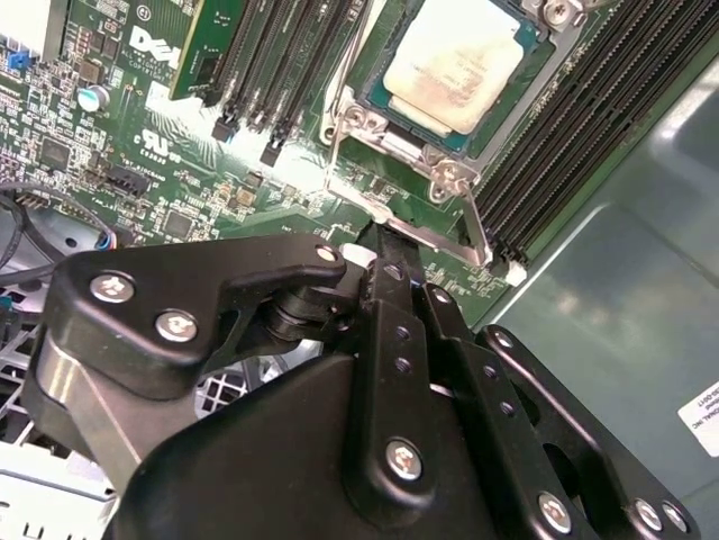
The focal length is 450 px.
Query: Work out how far pixel (330,224) is from the camera's viewpoint.
Result: I'd estimate 21.3 cm.
Query: How far is the cpu near (455,73) from where the picture was taken?
Result: 16.9 cm or so.
Query: From the camera, how far is pixel (234,99)?
Result: Estimated at 17.6 cm.
Query: Camera distance of pixel (607,501)?
Result: 8.2 cm.
Query: Distance from camera to pixel (603,388): does it exceed 8 cm? Reply YES or NO.
Result: YES
Query: Give me the range from the camera to pixel (679,510).
Result: It's about 8.4 cm away.
